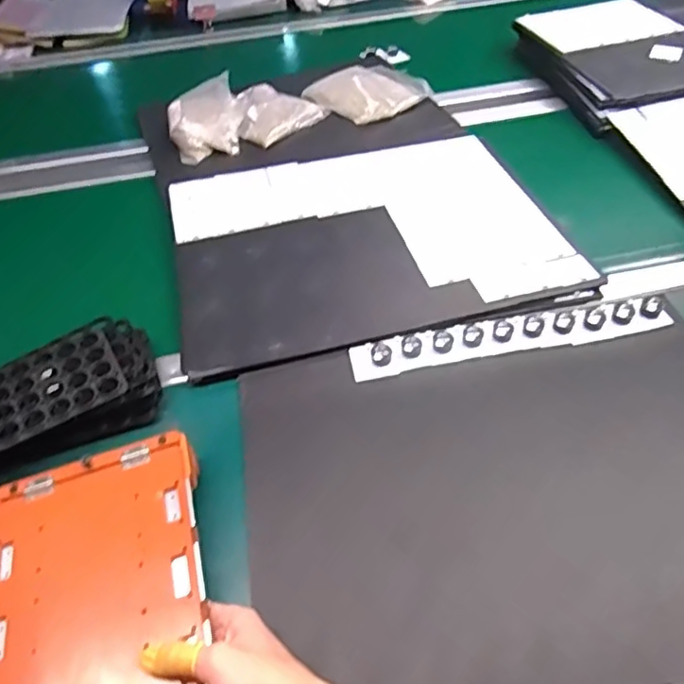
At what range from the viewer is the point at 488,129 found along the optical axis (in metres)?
0.920

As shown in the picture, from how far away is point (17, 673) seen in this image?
15.78 inches

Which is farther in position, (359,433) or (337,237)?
(337,237)

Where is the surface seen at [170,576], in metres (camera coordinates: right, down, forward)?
(-0.129, 0.176, 0.432)

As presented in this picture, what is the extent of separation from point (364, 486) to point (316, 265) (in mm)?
297

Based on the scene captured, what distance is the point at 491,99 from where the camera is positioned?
100.4 centimetres

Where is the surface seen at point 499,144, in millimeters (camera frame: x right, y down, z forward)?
(243, -305, 887)

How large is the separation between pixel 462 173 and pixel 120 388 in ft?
1.837

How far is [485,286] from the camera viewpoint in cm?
67.0

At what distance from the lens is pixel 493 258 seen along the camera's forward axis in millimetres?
701

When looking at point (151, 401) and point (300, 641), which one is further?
point (151, 401)

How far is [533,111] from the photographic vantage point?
98.9 cm

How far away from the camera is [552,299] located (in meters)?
0.654

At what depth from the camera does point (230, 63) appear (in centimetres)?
132.3

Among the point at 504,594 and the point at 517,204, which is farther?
the point at 517,204

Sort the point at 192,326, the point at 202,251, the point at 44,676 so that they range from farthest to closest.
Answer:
the point at 202,251 > the point at 192,326 > the point at 44,676

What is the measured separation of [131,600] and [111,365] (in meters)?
0.238

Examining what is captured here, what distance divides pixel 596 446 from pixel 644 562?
0.104 m

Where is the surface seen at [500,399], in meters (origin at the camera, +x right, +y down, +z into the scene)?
(0.149, 0.054, 0.541)

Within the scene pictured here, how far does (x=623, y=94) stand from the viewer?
873mm

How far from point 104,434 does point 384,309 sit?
325 millimetres

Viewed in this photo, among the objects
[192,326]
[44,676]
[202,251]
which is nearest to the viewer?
[44,676]

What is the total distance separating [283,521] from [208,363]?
0.209m
